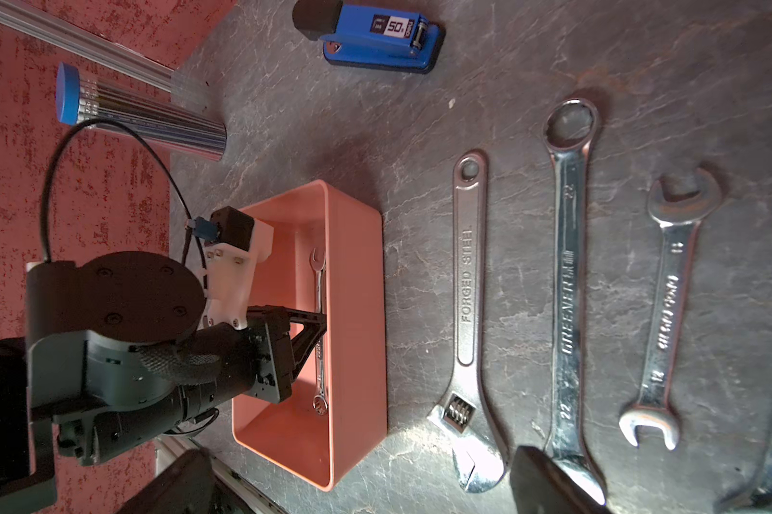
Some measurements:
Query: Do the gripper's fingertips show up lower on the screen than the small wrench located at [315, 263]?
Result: yes
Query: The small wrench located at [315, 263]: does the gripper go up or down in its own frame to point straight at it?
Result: down
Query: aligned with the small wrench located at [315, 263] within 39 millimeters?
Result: no
